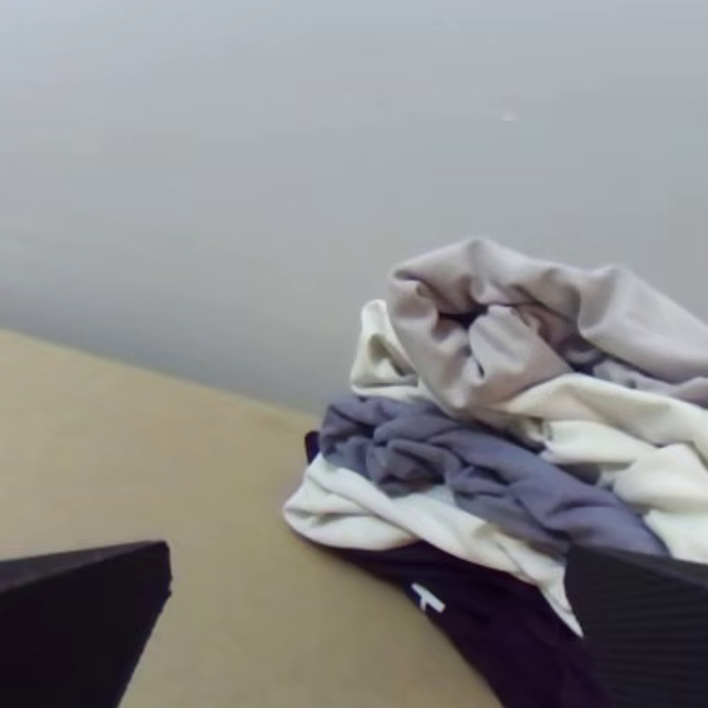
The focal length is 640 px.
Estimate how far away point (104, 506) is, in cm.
34.5
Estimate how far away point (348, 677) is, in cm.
27.5
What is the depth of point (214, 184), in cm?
55.5
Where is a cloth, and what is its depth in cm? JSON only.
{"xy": [393, 441], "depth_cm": 33.0}
